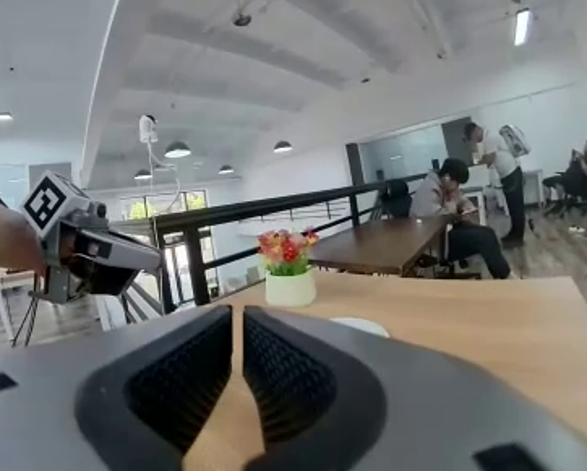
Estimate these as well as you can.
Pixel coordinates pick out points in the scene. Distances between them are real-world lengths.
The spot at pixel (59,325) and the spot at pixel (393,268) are 2.98 m apart.
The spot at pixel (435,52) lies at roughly 4.26 m from the camera.
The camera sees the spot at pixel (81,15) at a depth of 1.55 m.
